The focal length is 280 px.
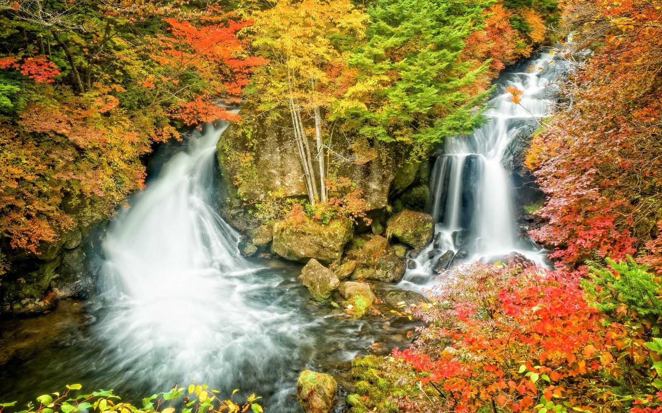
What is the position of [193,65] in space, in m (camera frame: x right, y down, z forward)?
(-6.07, -6.20, 12.24)

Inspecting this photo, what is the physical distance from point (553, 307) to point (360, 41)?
35.3 ft

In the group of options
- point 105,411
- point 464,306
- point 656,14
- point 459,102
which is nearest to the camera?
point 105,411

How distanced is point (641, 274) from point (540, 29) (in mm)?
23515

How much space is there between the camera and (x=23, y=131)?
712cm

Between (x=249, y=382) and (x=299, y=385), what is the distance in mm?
1480

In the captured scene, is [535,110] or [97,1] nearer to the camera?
[97,1]

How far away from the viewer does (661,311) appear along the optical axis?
2.15m

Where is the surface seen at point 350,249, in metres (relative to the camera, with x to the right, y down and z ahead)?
(0.82, 1.78, 11.59)

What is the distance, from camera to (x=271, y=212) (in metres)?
12.0

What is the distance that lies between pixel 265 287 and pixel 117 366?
15.1 ft

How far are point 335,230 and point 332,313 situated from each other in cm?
323

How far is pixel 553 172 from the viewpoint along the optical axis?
22.0 feet

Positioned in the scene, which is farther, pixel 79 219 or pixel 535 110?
pixel 535 110

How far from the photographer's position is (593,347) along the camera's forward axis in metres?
2.48

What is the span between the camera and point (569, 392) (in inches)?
116

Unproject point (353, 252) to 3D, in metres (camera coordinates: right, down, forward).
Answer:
(0.92, 1.87, 11.39)

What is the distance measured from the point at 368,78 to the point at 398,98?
1.23 meters

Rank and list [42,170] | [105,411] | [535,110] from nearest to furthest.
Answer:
[105,411]
[42,170]
[535,110]

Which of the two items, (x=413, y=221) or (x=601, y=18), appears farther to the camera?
(x=413, y=221)

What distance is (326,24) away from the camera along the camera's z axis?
9914 millimetres

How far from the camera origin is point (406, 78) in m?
9.66

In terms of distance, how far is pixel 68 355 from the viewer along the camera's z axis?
272 inches
